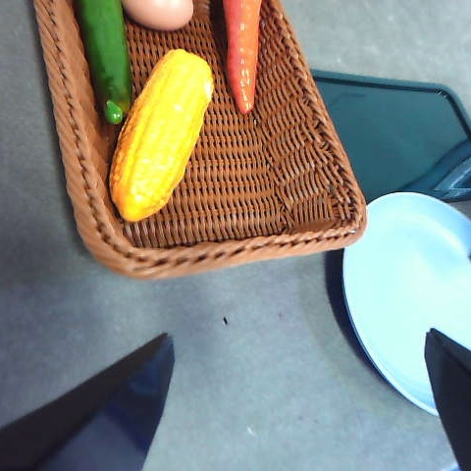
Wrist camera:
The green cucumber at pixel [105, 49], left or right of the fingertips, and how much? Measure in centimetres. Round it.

14 cm left

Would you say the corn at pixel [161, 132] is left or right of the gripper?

left

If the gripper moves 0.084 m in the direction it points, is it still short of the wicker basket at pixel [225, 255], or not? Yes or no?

yes

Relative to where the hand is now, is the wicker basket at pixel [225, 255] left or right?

left

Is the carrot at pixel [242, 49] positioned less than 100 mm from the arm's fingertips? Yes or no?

no

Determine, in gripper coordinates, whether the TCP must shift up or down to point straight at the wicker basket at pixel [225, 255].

down

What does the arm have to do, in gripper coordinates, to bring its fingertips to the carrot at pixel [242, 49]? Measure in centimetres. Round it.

5 cm left, 9 cm up, 30 cm forward

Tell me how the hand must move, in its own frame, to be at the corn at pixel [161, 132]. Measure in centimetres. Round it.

9 cm left, 3 cm up, 19 cm forward

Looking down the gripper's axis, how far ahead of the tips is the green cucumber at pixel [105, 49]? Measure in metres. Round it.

0.24 m

